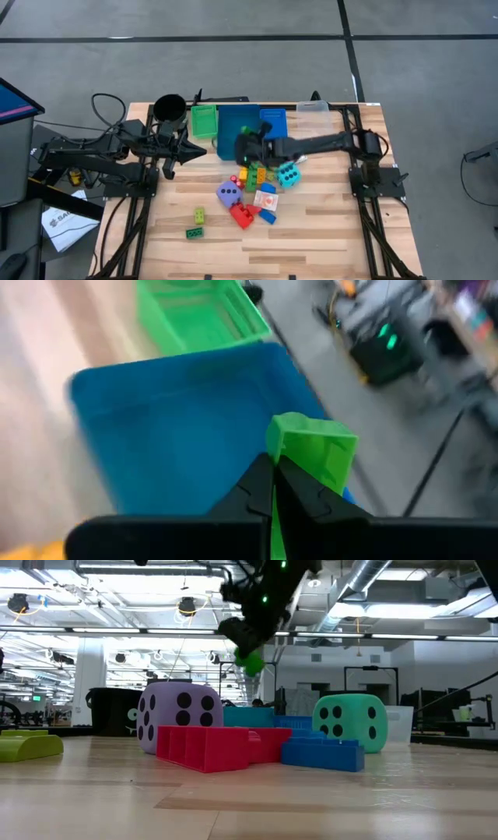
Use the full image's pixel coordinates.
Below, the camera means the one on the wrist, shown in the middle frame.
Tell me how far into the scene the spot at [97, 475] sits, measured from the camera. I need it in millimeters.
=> 220 mm
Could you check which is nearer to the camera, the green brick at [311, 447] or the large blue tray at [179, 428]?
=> the green brick
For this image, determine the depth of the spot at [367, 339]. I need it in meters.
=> 2.53 m
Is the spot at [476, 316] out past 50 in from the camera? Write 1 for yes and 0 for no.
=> 1
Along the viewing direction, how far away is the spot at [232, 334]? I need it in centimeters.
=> 38 cm
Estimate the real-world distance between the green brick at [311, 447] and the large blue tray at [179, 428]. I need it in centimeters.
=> 20 cm
